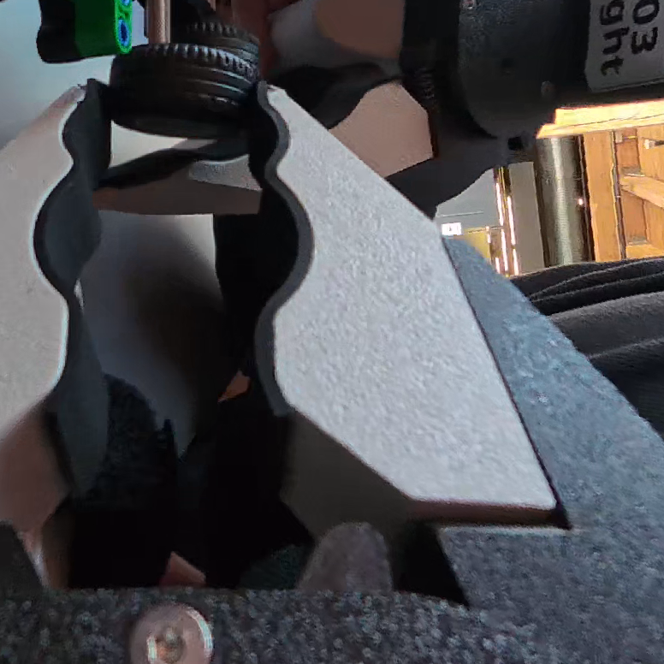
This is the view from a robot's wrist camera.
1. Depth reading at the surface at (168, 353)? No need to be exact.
0.35 m
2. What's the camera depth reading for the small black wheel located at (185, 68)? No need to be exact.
0.12 m
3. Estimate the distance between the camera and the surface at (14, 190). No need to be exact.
0.09 m
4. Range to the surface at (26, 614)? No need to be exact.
0.05 m
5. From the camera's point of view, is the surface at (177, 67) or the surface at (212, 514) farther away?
The surface at (212, 514)
